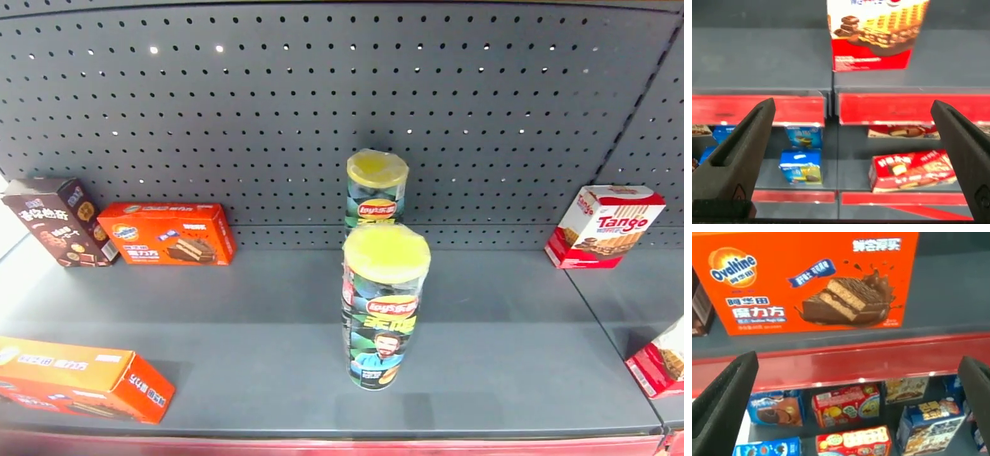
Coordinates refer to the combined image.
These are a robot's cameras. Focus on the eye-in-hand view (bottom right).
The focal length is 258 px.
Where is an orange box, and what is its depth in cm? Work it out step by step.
Position in the image: (799, 280)
Opposite edges: (702, 283), (908, 283)
Size in pixels = 908 - 702 = 206 px
Actual size: about 16.4 cm
Depth = focal length * actual size / size in pixels = 258 * 16.4 / 206 = 20.5 cm
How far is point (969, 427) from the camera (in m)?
0.563
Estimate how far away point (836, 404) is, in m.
0.544
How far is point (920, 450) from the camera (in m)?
0.514
